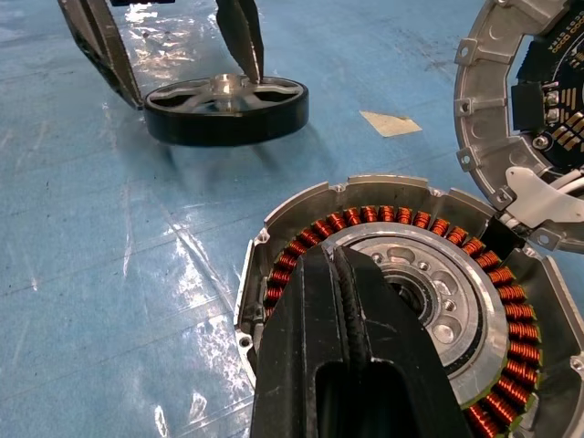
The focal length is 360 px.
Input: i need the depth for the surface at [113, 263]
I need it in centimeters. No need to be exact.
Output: About 15 cm
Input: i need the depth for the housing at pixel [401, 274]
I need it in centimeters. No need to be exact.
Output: About 11 cm
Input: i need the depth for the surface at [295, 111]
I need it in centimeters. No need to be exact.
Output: About 18 cm
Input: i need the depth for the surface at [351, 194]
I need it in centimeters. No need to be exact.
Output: About 13 cm
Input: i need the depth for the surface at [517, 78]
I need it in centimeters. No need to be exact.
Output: About 11 cm
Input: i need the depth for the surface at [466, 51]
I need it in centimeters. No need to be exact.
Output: About 12 cm
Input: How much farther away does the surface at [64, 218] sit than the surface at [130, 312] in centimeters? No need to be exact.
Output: About 3 cm
